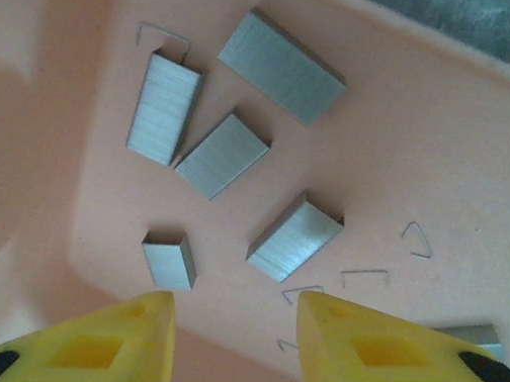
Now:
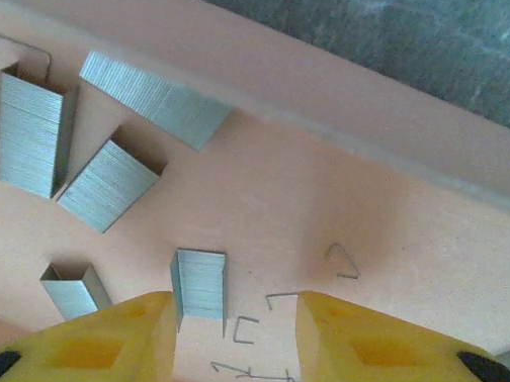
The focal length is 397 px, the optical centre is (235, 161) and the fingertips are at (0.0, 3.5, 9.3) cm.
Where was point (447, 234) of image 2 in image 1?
out of view
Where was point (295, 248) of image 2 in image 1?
[375, 224]
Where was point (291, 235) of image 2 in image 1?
[373, 212]
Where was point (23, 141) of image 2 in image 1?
[156, 113]
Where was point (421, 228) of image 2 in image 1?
[495, 211]
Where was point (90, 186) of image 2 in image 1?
[207, 156]
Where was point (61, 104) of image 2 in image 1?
[196, 81]
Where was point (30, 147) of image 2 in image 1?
[161, 118]
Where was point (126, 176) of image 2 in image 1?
[240, 148]
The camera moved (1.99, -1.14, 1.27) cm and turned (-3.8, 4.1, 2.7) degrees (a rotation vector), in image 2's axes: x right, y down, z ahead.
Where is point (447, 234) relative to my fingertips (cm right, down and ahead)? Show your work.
In image 1: out of view, so can't triangulate
Depth ≈ 8.5 cm
Right of the camera = (x − centre x) × depth ÷ focal length = (447 − 235) × 8.5 ÷ 397 = 4.5 cm
Down from the camera = (y − centre y) × depth ÷ focal length = (234 − 161) × 8.5 ÷ 397 = 1.6 cm
From the fingertips = (right, down, depth) − fingertips = (4.5, 1.6, 8.5) − (0.0, 3.5, 9.3) = (4.5, -1.9, -0.8) cm
Between the fingers? no
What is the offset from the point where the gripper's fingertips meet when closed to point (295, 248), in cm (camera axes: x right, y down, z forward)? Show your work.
In image 1: (375, 224)
Lens distortion: small
Corrected for the turn = (375, 224) rotated by (3.8, -4.1, -2.7) degrees = (345, 190)
Disparity in y = 190 − 248 = -58 px
Pixels from centre = 190 − 161 = 29 px
Depth = (focal length × move down − pixels from centre × move ahead) ÷ disparity = (397 × (-1.14) − 29 × 1.27) ÷ (-58) = (-452.58 − 36.83) ÷ (-58) = -489.41 ÷ (-58) = 8.4 cm
Right of the camera = (x − centre x) × depth ÷ focal length = (295 − 235) × 8.4 ÷ 397 = 1.3 cm
Down from the camera = (y − centre y) × depth ÷ focal length = (248 − 161) × 8.4 ÷ 397 = 1.8 cm
From the fingertips = (right, down, depth) − fingertips = (1.3, 1.8, 8.4) − (0.0, 3.5, 9.3) = (1.3, -1.7, -0.9) cm
Between the fingers? no
